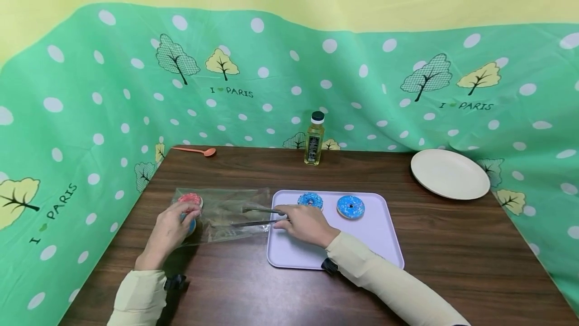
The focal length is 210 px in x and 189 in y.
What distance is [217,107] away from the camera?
60.2 centimetres

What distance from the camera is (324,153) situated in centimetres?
72.0

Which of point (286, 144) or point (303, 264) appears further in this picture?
point (286, 144)

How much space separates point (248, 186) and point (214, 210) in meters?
0.119

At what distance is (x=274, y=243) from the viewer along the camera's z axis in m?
0.506

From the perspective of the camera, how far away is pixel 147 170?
2.127 ft

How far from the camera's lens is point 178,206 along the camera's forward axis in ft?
1.509

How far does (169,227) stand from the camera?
41.6cm

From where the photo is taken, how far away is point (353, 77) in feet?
1.447

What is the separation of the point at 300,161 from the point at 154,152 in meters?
0.465

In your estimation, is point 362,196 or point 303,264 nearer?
point 303,264

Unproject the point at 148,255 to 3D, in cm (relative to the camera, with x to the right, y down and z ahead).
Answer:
(-24.4, 18.7, 38.5)

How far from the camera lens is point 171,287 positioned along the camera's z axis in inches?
15.63

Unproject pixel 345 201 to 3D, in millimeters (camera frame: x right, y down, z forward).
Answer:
(164, 109, 548)

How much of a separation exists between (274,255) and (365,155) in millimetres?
450

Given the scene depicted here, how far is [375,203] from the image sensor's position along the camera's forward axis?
0.560 meters

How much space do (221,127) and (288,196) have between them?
32.6 centimetres

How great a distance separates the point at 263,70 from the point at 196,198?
40.4 cm

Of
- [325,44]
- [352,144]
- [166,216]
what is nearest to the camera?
[325,44]

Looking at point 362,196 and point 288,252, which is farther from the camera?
point 362,196

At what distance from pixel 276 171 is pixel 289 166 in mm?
47

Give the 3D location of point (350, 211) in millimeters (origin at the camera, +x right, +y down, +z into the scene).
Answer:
(172, 134, 528)

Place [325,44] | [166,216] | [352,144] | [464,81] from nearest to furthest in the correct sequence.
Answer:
[325,44]
[166,216]
[464,81]
[352,144]
